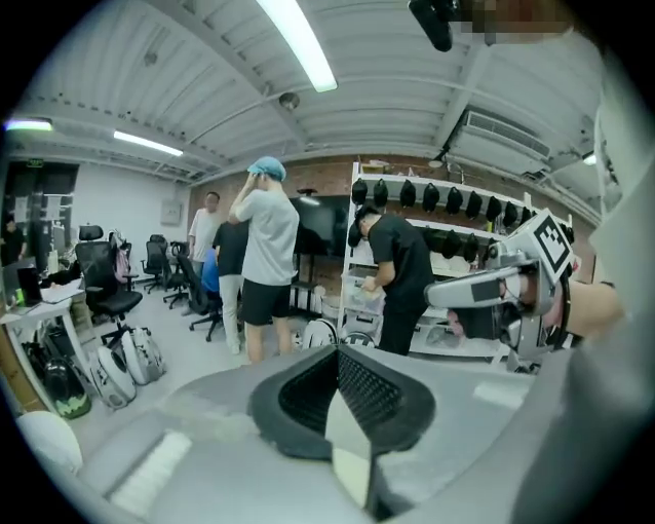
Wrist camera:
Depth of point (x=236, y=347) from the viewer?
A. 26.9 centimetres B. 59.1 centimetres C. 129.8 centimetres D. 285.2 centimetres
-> C.
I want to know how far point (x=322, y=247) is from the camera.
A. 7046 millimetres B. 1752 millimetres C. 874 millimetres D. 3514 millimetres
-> B.
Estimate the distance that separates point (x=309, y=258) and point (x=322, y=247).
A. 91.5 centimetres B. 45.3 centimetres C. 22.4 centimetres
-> B.
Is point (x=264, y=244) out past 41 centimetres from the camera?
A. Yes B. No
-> A.
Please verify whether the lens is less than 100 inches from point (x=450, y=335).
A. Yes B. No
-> A.
